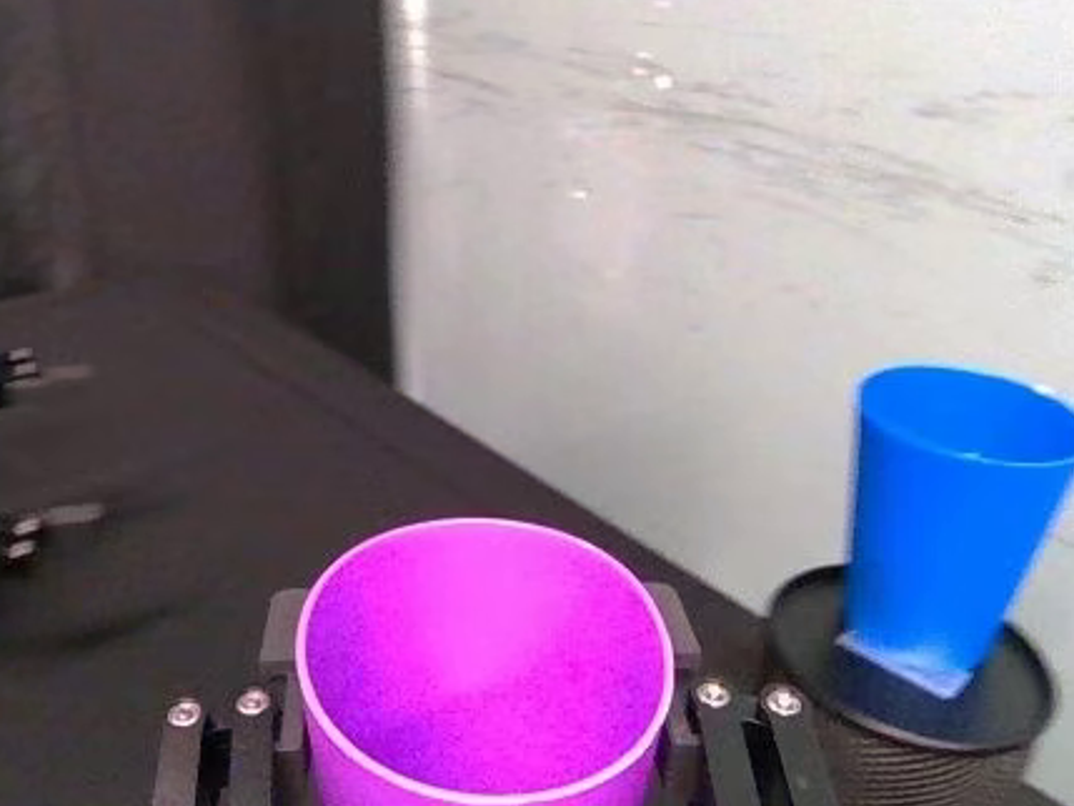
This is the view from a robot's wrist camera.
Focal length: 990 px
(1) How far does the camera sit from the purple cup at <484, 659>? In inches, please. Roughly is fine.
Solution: The camera is 6 inches from the purple cup at <484, 659>.
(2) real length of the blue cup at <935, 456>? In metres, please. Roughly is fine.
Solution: around 0.10 metres
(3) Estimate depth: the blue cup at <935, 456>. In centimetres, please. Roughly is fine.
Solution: 28 centimetres from the camera.
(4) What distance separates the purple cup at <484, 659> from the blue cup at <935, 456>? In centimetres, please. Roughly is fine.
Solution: They're about 18 centimetres apart.
